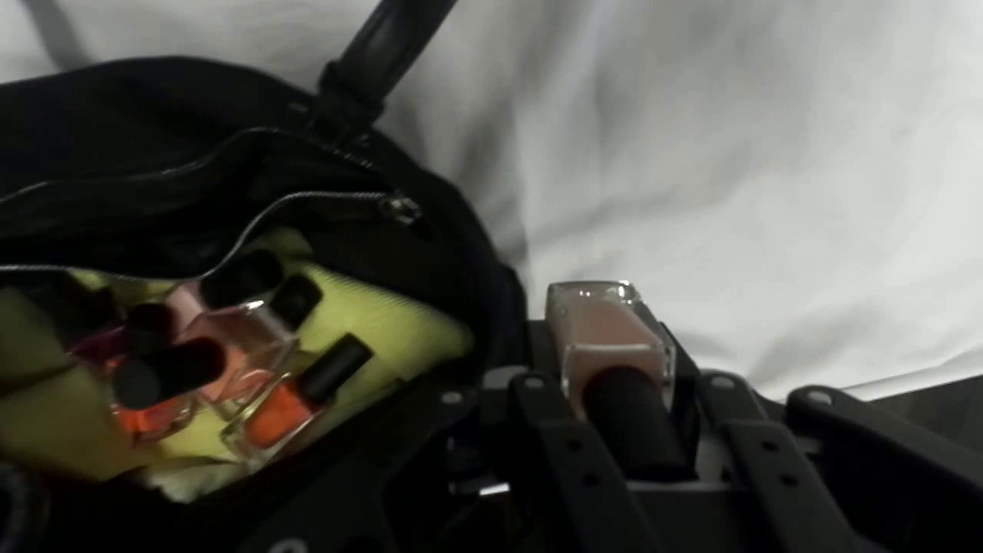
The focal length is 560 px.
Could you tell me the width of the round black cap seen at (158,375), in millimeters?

19 mm

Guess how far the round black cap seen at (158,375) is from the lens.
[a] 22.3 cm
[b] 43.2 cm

[a]

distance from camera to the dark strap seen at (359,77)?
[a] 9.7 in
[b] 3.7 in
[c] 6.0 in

[c]

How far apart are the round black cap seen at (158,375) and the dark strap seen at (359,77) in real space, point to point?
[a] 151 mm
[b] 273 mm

[a]

